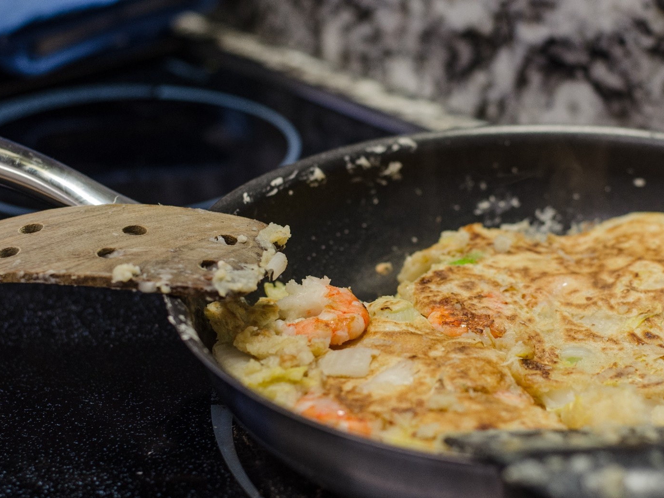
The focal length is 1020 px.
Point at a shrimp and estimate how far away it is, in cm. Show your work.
Location: (322, 311)
Edge pixels: (277, 300), (367, 323)
Span in the image = sqrt((367 - 277)^2 + (323 - 300)^2) = 93 px
Physical span ≈ 3.8 cm
Distance from the camera = focal length * physical span / span in the image = 1020 * 3.8 / 93 = 41.7 cm
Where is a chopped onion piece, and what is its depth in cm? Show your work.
Location: (347, 362)
Edge pixels: (319, 366), (379, 353)
Span in the image = sqrt((379 - 319)^2 + (366 - 353)^2) = 61 px
Physical span ≈ 2.4 cm
Distance from the camera = focal length * physical span / span in the image = 1020 * 2.4 / 61 = 40.1 cm
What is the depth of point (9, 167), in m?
0.42
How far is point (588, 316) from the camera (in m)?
0.44
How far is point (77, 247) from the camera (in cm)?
37.8
